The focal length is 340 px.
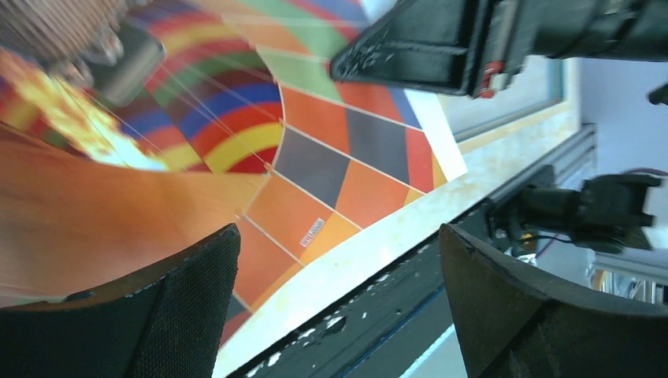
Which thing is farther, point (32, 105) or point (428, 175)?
point (428, 175)

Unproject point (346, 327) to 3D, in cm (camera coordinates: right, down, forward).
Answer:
(0.6, 12.6, 31.1)

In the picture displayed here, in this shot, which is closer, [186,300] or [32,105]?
[186,300]

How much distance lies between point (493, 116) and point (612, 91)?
0.37 meters

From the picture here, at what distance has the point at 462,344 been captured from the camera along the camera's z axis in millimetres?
120

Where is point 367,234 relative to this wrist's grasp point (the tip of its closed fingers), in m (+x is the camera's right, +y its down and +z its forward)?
(0.026, 0.023, 0.168)

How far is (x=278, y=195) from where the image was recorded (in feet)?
0.78

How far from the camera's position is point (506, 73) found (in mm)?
183

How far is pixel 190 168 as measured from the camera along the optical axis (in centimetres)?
21.3

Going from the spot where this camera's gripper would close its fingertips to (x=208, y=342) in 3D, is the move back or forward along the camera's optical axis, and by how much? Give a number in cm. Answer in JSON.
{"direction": "back", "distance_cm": 3.8}

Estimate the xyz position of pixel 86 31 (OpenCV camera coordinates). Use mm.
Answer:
(-132, -83, 176)

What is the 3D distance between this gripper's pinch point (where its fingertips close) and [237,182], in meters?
0.11

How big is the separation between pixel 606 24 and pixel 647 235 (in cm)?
29.0

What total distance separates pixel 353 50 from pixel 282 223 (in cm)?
12.6

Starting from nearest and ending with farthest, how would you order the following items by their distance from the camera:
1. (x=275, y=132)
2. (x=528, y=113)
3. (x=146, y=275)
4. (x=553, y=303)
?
1. (x=553, y=303)
2. (x=146, y=275)
3. (x=275, y=132)
4. (x=528, y=113)

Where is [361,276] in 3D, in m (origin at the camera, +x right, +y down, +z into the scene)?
(0.020, 0.081, 0.318)

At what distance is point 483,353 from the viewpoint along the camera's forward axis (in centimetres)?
10.4

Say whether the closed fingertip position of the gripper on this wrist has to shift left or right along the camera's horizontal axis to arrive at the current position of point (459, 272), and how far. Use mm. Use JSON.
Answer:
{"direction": "right", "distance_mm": 43}

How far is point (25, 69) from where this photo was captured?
0.16 m

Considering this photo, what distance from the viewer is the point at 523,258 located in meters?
0.51

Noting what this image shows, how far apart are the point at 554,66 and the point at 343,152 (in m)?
0.47

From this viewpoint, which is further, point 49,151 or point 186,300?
point 49,151

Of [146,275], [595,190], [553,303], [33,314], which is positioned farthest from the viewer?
[595,190]

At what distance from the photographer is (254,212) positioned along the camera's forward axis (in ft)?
0.78

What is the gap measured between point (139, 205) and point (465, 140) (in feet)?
1.07

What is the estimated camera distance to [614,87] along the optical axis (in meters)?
0.62

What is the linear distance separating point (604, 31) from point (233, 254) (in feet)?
0.73
